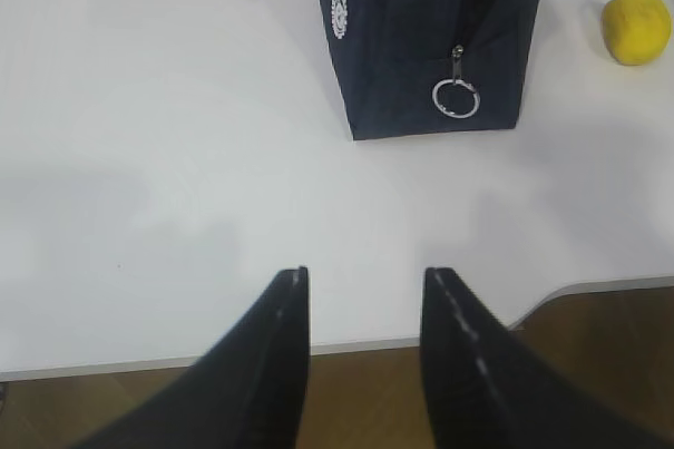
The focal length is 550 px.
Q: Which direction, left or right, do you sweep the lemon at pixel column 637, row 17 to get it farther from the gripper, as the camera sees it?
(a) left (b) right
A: b
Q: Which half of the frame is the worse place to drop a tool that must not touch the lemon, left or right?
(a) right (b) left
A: a
